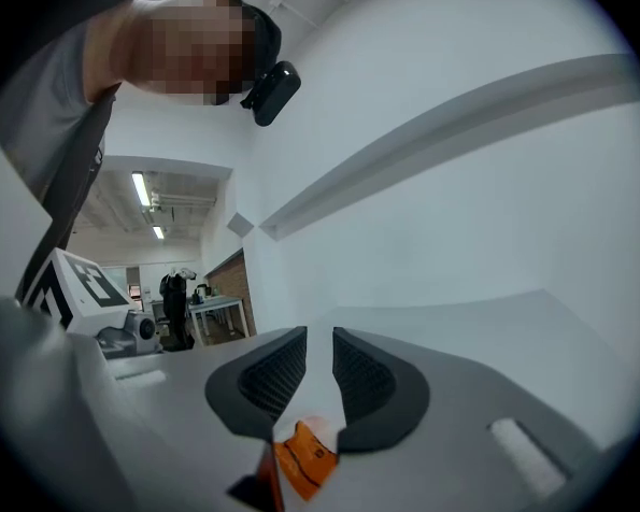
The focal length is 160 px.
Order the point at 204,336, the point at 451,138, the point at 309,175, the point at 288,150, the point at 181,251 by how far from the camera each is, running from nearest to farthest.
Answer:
the point at 451,138
the point at 309,175
the point at 288,150
the point at 204,336
the point at 181,251

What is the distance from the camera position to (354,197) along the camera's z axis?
865mm

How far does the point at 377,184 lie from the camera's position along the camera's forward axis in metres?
0.763

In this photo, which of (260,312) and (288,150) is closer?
(288,150)

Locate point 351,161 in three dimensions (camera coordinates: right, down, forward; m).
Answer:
(0.154, -0.463, 0.720)

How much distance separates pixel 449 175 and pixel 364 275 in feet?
2.068

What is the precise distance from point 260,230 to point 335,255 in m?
0.791

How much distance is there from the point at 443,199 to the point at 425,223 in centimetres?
12.7

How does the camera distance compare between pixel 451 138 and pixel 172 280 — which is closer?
pixel 451 138

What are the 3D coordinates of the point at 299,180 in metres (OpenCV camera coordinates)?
(-0.129, -0.476, 0.955)

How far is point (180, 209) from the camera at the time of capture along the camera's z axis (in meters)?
3.430

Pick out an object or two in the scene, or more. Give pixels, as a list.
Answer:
- pack (304, 456)

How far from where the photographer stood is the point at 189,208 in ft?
11.573

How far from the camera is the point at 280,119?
3.576 ft

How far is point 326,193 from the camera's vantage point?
99.7cm

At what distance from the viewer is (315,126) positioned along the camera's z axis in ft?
2.688

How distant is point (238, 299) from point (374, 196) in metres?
2.535

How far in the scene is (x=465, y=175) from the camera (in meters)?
0.474
